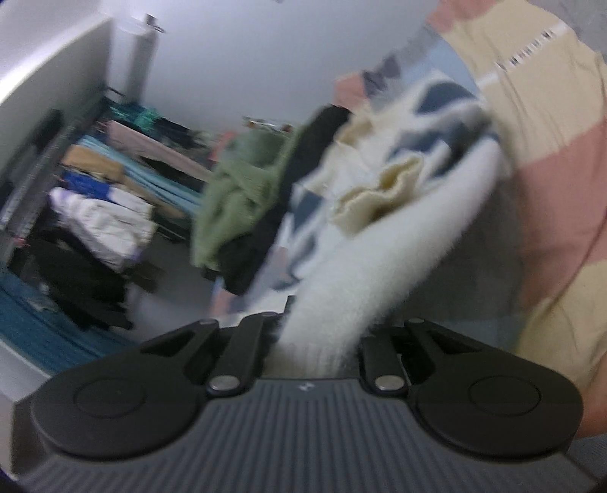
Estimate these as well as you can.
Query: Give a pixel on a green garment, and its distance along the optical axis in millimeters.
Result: (243,190), 895 millimetres
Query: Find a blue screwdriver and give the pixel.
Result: I'd need a view that shows the blue screwdriver, and this one doesn't.
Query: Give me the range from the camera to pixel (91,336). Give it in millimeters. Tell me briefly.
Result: In this image, the depth of pixel (91,336) is roughly 1626 millimetres.
